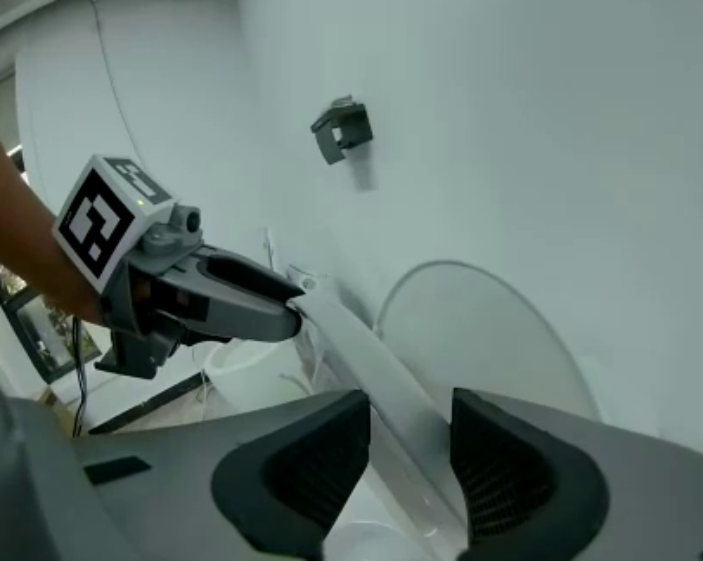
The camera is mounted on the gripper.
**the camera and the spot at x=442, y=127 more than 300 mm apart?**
yes

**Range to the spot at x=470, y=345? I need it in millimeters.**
The camera is 217 mm from the spot at x=470, y=345.

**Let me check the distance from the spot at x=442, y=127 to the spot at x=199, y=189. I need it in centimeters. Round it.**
It's about 152 cm.

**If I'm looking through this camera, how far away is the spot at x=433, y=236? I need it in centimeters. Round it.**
It's 62 cm away.

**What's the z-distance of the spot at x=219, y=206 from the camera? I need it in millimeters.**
That's 1544 mm.

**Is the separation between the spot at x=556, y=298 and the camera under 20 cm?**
no

